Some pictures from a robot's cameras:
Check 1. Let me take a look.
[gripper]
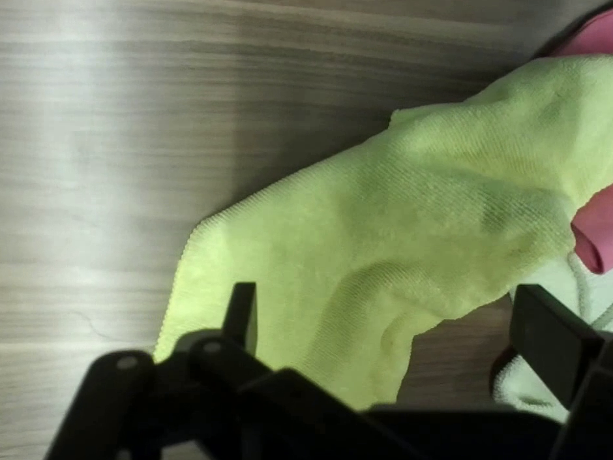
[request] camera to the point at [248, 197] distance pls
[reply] 10.0 in.
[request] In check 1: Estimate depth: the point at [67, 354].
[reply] 10.1 in.
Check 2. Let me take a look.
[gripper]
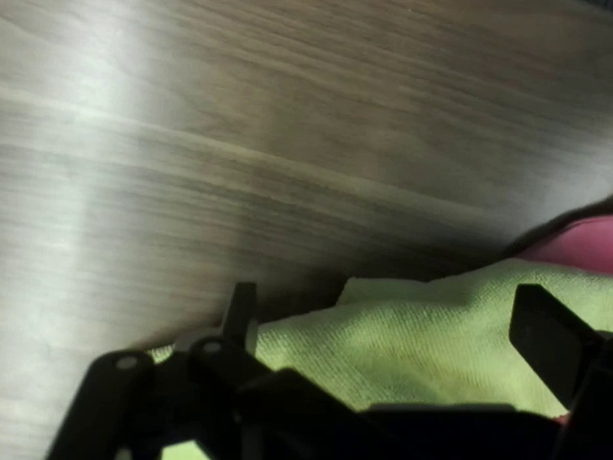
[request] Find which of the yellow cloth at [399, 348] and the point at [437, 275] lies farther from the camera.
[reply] The point at [437, 275].
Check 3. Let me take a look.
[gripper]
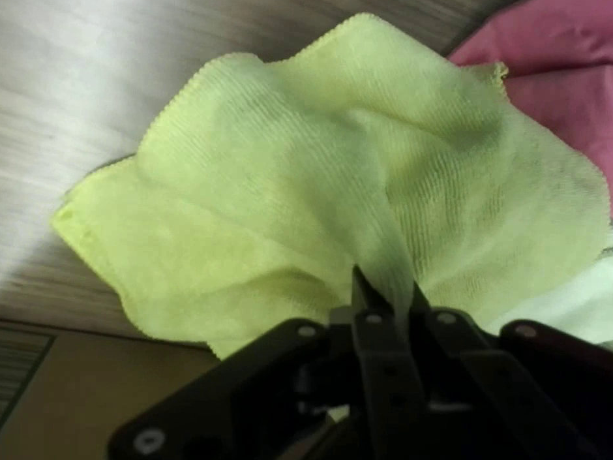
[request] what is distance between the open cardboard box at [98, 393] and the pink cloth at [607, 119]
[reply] 11.6 in.
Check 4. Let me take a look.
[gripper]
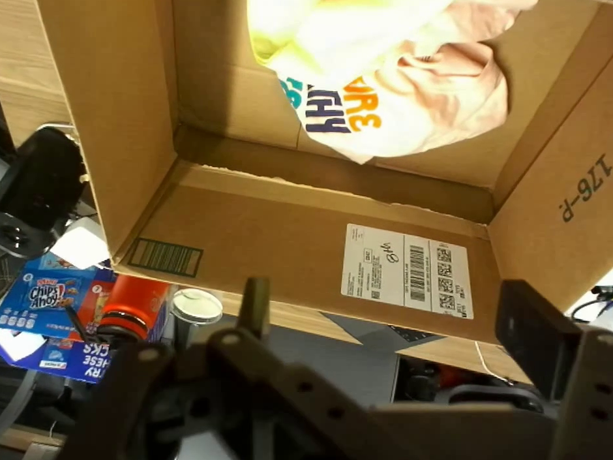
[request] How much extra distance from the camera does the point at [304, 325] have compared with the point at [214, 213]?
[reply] 19.0 in.
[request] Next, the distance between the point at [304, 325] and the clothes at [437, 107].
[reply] 25.2 in.
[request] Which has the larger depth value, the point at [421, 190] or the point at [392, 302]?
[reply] The point at [421, 190].
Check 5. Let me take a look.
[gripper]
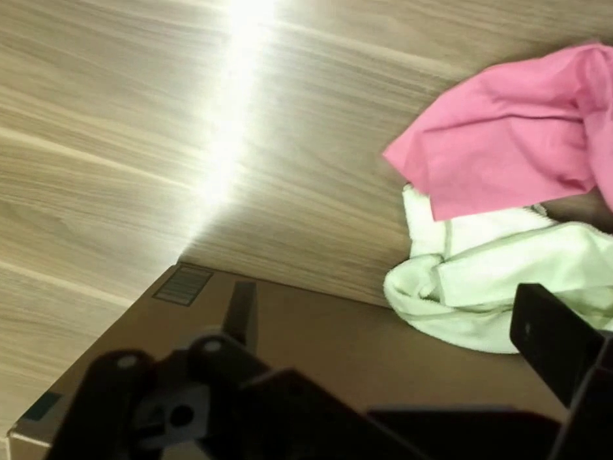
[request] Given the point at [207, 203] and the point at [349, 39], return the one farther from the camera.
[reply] The point at [207, 203].
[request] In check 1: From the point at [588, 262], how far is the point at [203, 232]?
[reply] 7.9 in.
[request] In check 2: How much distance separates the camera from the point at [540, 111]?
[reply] 9.3 in.
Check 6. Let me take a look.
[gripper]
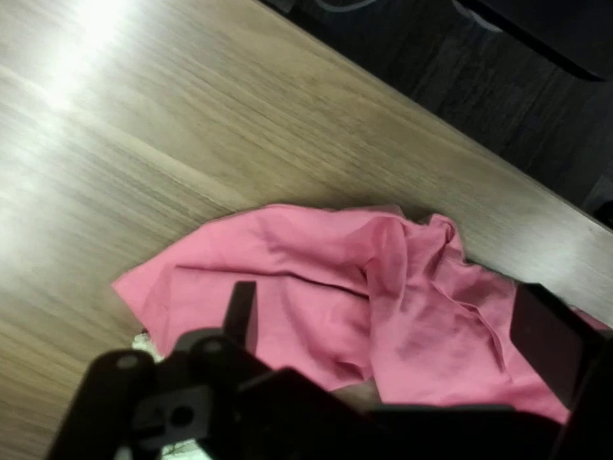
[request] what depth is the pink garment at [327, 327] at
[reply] 12.7 in.
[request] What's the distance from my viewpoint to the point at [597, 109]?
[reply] 41.4 in.
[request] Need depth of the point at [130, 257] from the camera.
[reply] 12.2 in.
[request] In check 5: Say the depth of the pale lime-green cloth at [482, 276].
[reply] 18.3 in.
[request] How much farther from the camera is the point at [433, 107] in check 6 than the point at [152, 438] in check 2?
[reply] 35.3 in.
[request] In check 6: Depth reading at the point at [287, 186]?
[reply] 12.3 in.
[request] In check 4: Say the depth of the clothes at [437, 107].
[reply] 21.8 in.
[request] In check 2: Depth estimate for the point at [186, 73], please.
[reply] 8.1 in.
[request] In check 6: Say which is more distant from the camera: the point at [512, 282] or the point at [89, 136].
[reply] The point at [512, 282].
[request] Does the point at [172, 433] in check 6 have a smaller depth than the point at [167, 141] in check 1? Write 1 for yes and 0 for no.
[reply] 1
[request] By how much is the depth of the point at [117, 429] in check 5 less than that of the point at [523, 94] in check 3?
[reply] 6.4 in.
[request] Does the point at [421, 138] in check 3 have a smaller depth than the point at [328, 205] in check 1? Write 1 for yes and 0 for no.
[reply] 1
